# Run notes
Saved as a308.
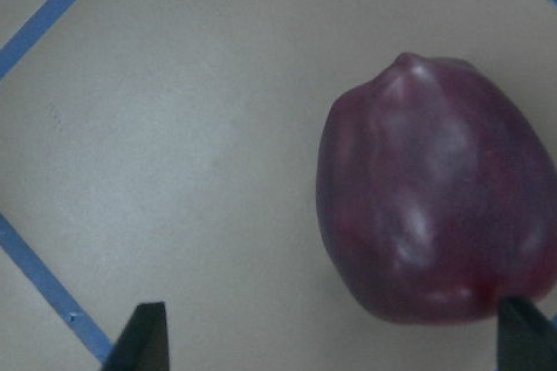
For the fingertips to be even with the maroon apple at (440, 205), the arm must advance 1.5 centimeters.
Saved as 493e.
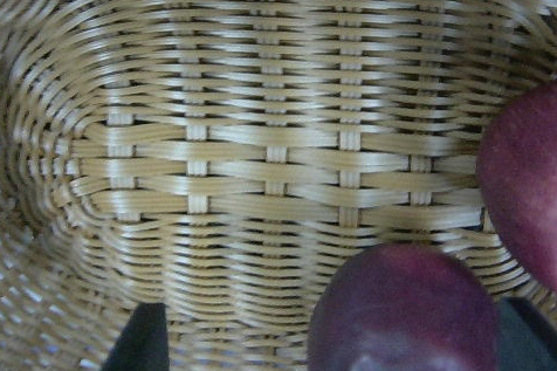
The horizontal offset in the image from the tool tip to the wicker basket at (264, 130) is 2.2 centimeters left.
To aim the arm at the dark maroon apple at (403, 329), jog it 2.8 centimeters right and 1.8 centimeters down.
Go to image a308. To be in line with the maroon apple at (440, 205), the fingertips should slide 3.6 centimeters right.
